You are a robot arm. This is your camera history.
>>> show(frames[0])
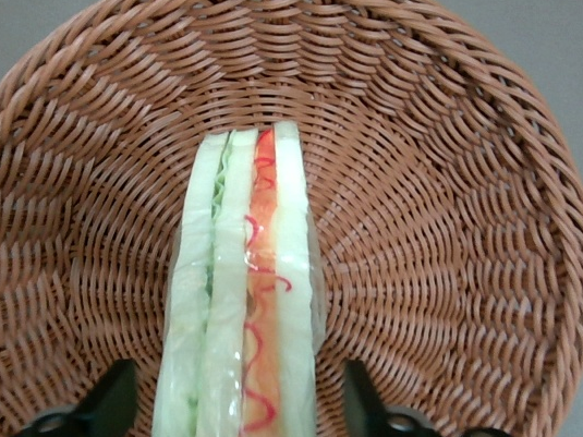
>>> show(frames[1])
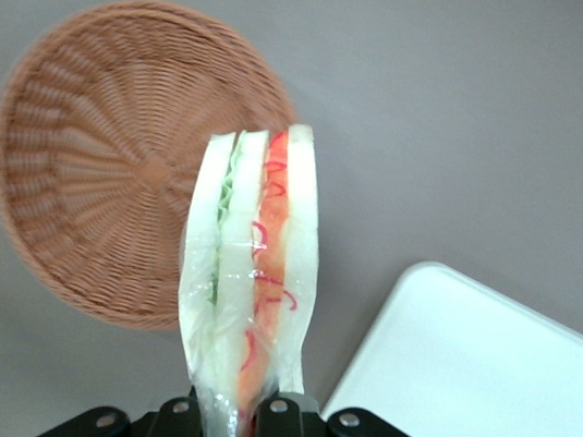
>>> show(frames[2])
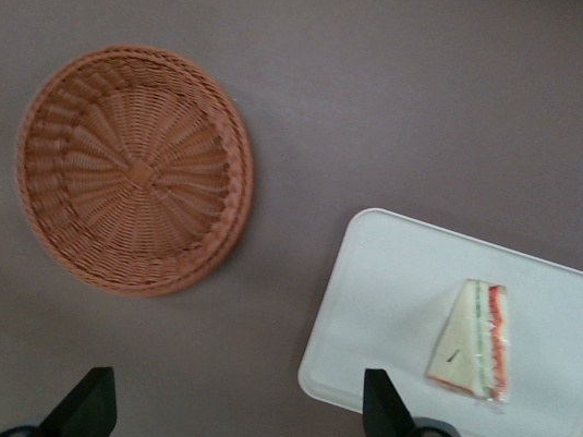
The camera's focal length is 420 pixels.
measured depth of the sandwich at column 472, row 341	48.8 centimetres
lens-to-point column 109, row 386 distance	14.1 centimetres
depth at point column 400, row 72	51.6 centimetres
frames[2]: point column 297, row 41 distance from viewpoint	51.8 centimetres
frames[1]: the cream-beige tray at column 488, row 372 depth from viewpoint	44.2 centimetres
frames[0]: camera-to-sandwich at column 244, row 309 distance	13.4 centimetres
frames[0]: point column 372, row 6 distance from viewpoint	17.6 centimetres
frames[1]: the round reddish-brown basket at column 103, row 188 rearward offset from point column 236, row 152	23.6 centimetres
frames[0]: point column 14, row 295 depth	20.0 centimetres
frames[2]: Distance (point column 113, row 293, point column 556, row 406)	60.2 centimetres
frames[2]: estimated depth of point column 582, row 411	54.4 centimetres
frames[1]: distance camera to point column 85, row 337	45.4 centimetres
